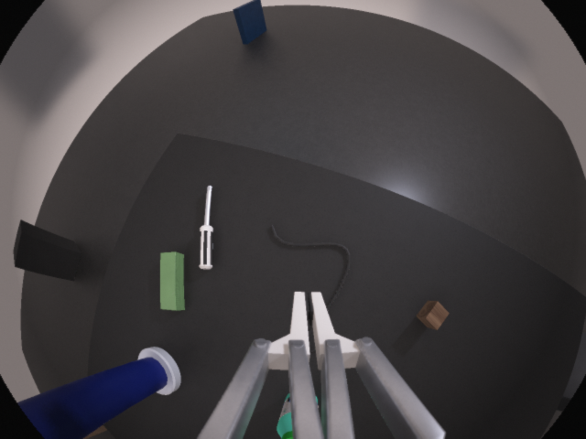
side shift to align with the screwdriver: 140 millimeters to the left.
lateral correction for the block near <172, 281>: 194 millimeters to the left.
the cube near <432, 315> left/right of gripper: Right.
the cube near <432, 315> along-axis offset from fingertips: 75 millimeters.
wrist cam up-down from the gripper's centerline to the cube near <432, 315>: 87 millimeters down.
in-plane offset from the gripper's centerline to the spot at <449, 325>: 232 millimeters to the right, 124 millimeters down.
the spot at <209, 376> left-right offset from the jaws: 141 millimeters to the left.
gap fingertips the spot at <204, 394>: 294 millimeters.
